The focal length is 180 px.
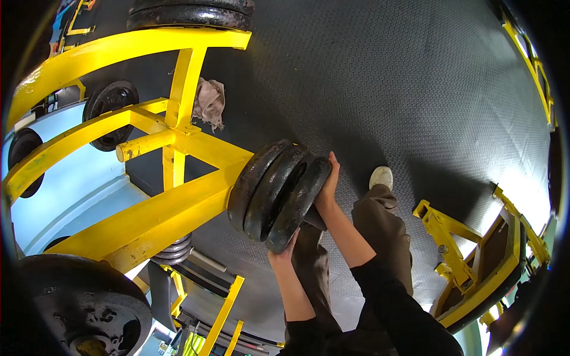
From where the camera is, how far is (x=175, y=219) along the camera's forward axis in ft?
0.77

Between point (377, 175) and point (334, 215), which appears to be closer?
point (334, 215)

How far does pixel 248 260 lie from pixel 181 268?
80.5 centimetres

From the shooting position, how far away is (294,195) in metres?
0.31

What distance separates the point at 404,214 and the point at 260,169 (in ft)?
2.60

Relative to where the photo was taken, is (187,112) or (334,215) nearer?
(334,215)

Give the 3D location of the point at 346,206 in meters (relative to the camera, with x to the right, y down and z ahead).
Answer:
(0.287, 0.154, 0.795)

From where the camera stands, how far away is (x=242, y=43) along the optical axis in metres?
0.60

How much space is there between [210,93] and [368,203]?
763 mm

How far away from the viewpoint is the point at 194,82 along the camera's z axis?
18.05 inches

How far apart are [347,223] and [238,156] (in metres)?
0.31

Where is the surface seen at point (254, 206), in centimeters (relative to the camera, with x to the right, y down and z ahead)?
(-5.4, 6.1, 32.8)

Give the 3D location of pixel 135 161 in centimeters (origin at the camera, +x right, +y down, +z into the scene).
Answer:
(-137.1, -10.5, 127.5)

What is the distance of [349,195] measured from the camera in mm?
770

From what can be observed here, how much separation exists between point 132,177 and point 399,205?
6.432ft

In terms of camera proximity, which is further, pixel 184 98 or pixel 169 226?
pixel 184 98

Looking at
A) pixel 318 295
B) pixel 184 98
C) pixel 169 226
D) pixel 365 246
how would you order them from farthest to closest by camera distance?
pixel 184 98 → pixel 318 295 → pixel 365 246 → pixel 169 226

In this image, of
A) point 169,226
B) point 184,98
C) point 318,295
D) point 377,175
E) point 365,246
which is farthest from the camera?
point 377,175

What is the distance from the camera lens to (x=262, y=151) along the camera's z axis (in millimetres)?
353

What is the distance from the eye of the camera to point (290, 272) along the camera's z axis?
0.36m

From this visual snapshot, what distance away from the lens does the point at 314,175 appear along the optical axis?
12.95 inches

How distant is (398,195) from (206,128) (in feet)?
3.12

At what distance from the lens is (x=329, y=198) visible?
0.36 metres
